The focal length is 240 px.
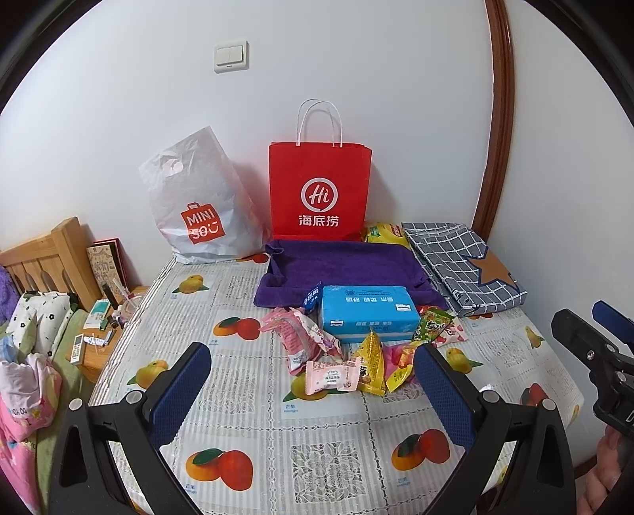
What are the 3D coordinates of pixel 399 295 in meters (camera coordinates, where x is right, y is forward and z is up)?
(0.145, 0.393, -0.033)

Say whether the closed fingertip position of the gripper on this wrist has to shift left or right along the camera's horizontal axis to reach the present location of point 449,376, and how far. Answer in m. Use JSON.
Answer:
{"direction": "right", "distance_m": 0.052}

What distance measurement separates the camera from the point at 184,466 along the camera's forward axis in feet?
0.63

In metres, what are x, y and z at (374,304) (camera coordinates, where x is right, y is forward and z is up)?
(0.096, 0.373, -0.045)

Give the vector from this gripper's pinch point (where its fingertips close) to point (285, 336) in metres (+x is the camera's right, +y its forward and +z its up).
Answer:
(-0.038, 0.193, -0.048)

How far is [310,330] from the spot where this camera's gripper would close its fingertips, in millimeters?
192

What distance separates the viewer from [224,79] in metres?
0.43

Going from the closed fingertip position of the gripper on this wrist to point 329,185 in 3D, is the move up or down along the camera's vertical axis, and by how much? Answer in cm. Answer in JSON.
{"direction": "up", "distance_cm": 24.0}

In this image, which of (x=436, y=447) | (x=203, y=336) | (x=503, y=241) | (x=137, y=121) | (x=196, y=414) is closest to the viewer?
(x=436, y=447)

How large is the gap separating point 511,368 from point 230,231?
64.9 cm

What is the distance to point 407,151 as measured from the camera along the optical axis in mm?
586

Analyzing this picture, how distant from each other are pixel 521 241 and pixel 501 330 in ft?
1.18

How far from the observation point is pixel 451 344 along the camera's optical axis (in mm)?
373

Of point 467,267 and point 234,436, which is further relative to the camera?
point 467,267

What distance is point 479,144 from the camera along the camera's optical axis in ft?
1.85

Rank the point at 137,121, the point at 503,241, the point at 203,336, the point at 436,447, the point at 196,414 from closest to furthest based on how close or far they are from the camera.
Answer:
the point at 436,447 → the point at 196,414 → the point at 203,336 → the point at 137,121 → the point at 503,241

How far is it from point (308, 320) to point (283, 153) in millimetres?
366

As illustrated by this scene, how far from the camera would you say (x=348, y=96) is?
19.42 inches

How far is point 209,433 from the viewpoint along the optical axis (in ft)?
0.78

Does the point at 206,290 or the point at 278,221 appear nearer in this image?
the point at 206,290

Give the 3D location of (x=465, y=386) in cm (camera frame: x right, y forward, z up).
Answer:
(5.6, 6.9, -4.0)

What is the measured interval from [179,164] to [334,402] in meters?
0.49

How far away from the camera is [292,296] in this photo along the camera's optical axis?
43.0cm

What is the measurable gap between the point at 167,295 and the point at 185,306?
6.9 cm

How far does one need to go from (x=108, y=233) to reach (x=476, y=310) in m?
1.10

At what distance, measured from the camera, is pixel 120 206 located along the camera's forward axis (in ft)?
1.92
